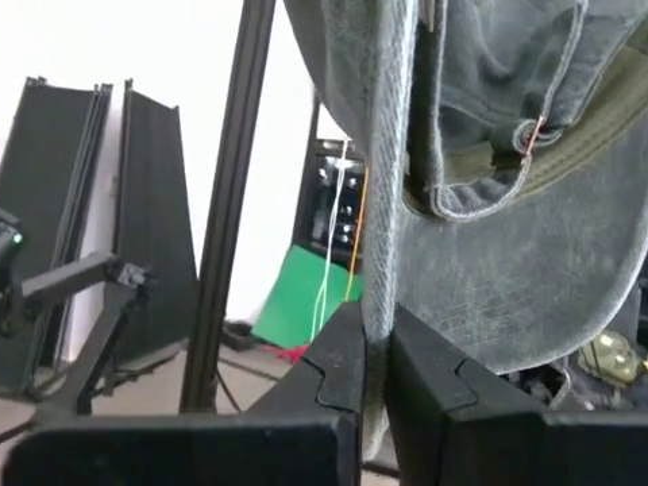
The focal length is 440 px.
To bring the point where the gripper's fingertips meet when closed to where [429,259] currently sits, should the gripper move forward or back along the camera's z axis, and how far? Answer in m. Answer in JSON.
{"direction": "forward", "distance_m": 0.044}

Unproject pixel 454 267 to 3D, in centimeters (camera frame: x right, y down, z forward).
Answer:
(4.8, 0.9, 15.8)

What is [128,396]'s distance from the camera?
268.8 centimetres

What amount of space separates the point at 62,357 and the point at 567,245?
332.1 centimetres

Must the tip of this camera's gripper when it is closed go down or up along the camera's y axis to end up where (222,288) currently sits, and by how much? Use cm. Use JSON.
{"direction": "down", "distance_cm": 4.3}

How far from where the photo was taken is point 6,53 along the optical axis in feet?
9.672

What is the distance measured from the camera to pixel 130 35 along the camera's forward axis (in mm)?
2970

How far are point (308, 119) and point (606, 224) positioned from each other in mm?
3788

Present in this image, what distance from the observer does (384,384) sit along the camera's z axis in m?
0.089

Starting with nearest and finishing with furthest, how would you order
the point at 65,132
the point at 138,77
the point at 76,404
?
1. the point at 76,404
2. the point at 65,132
3. the point at 138,77

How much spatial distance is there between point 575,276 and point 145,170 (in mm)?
3054

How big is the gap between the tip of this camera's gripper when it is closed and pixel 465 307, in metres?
0.066

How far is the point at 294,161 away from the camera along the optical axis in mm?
3807

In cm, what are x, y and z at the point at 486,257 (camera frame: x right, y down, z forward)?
(6.2, 0.5, 16.4)

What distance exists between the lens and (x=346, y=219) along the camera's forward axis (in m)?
3.868

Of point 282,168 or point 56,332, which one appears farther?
point 282,168

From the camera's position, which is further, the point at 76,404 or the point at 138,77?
the point at 138,77

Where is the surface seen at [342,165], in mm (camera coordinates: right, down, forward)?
(166, -691, 3895)

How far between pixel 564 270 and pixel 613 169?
0.140ft

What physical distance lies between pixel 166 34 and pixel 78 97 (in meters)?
0.826

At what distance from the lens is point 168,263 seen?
324.7 cm

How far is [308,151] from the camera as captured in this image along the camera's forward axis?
3925 mm

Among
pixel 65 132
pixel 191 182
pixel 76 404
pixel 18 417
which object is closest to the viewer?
pixel 76 404

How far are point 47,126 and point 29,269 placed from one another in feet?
2.836

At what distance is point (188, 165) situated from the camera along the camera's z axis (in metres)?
3.406

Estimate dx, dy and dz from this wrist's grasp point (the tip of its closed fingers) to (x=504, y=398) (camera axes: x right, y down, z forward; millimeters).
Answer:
(12, 3, -49)

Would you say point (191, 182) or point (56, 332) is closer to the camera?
point (56, 332)
